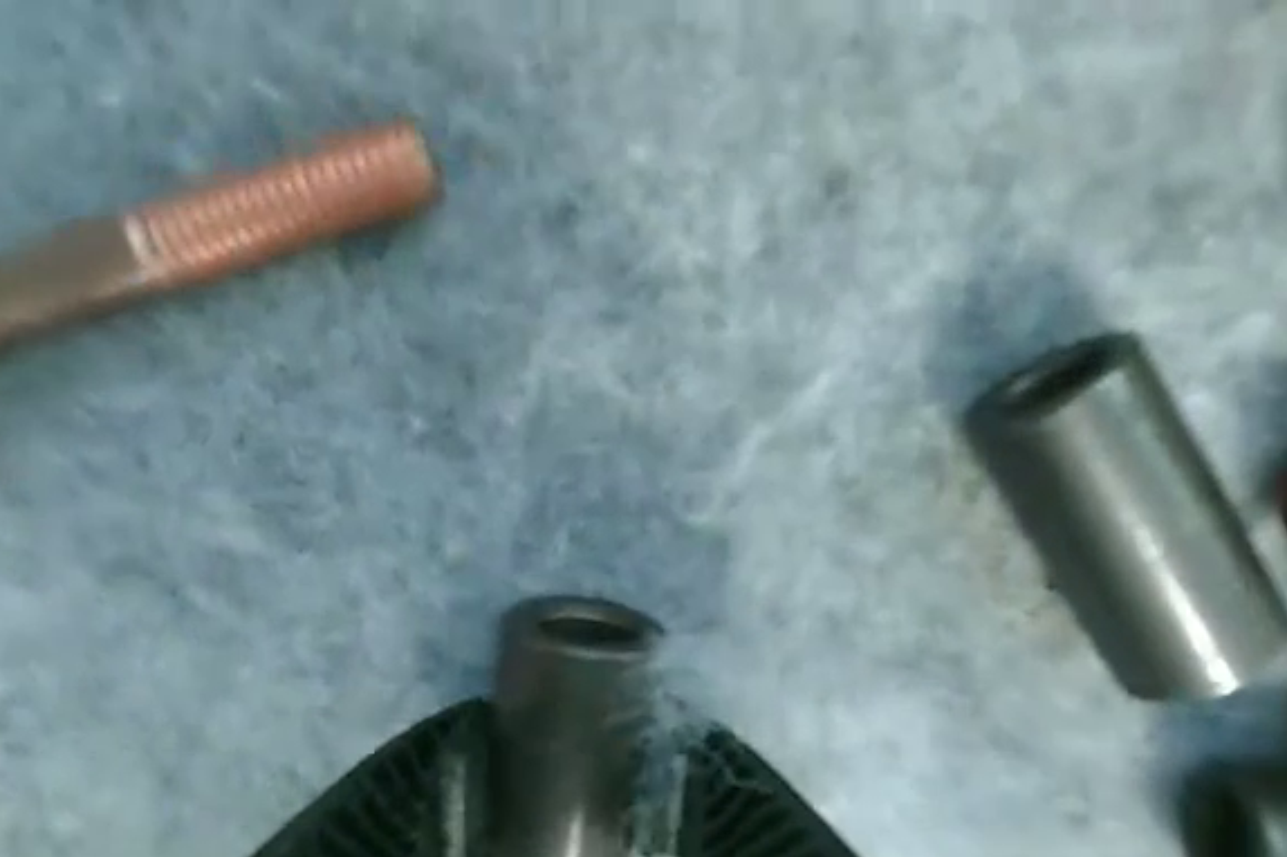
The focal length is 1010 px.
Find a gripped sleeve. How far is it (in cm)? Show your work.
Pixel: (570, 674)
Edges: (482, 758), (640, 777)
Size in the image = √((640 - 482)² + (777 - 758)²) = 159 px
Real size ≈ 1.7 cm
Distance = focal length · real size / size in the image = 1010 · 1.7 / 159 = 10.8 cm
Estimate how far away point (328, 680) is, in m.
0.116
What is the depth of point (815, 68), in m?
0.093
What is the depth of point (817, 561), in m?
0.108
